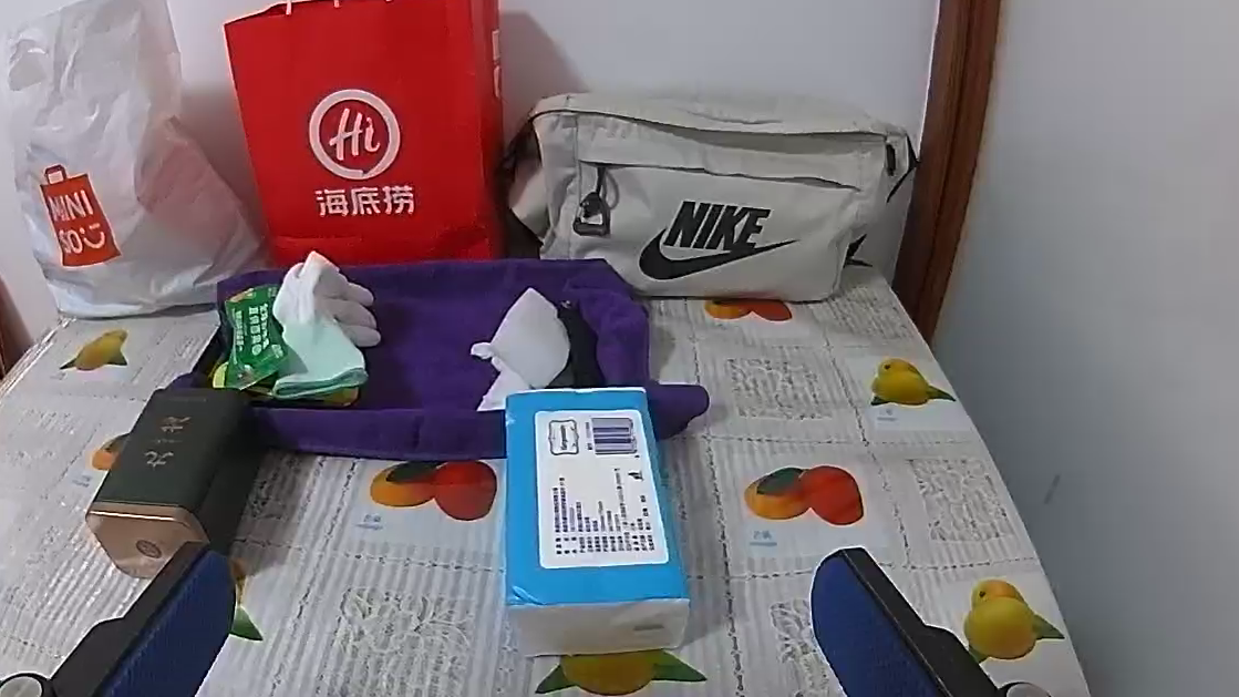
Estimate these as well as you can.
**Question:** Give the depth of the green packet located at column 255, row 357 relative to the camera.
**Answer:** Roughly 489 millimetres.

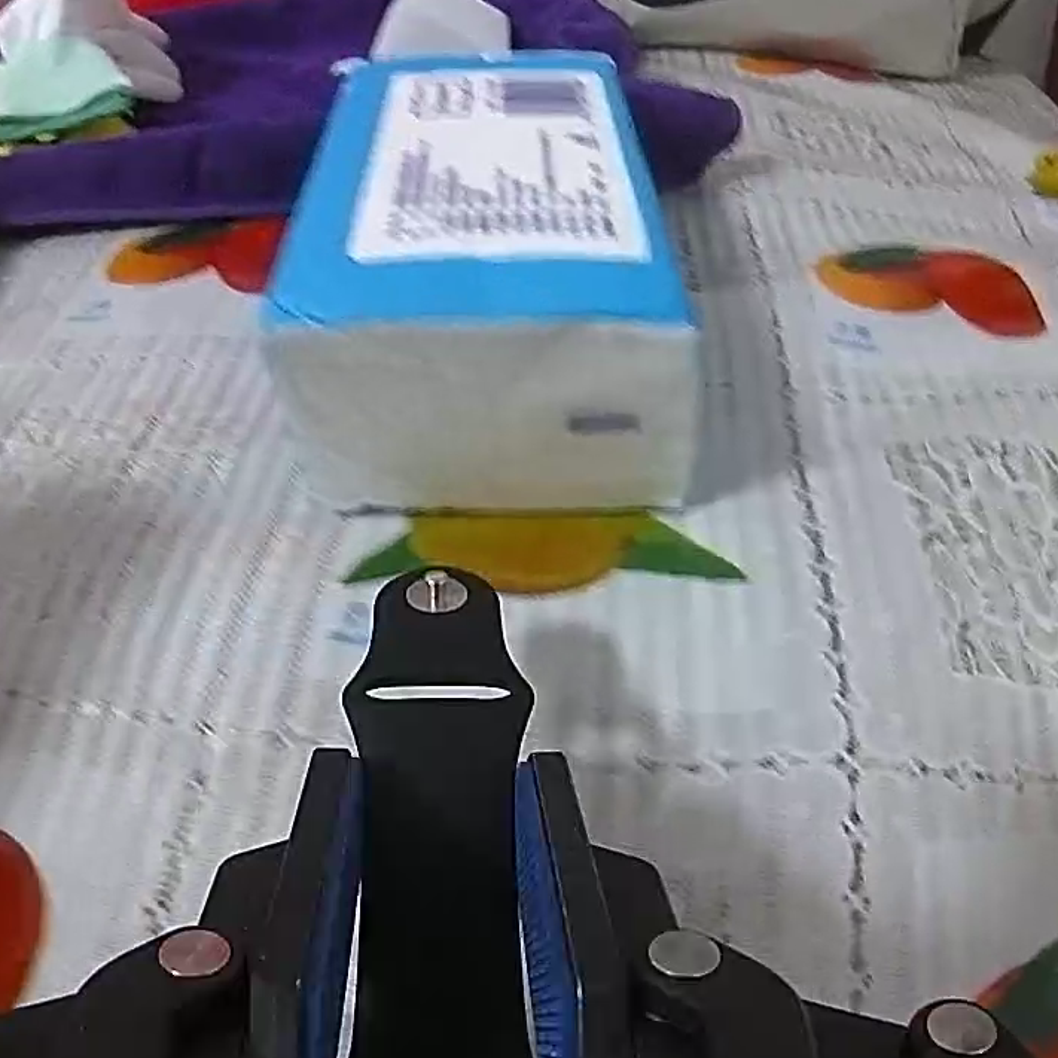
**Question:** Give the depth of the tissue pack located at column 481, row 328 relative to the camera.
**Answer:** Roughly 175 millimetres.

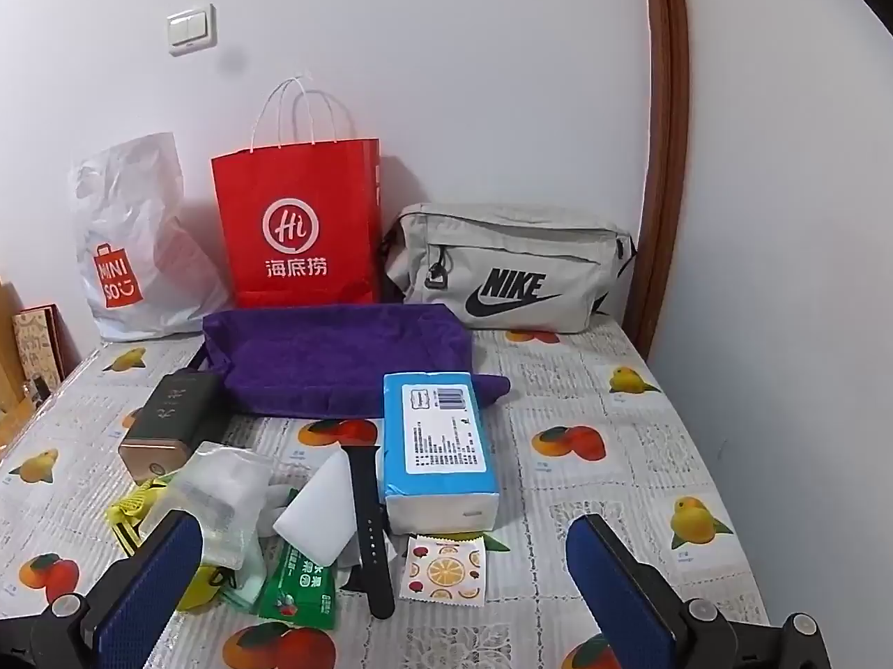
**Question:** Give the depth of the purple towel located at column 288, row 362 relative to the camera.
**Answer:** Roughly 566 millimetres.

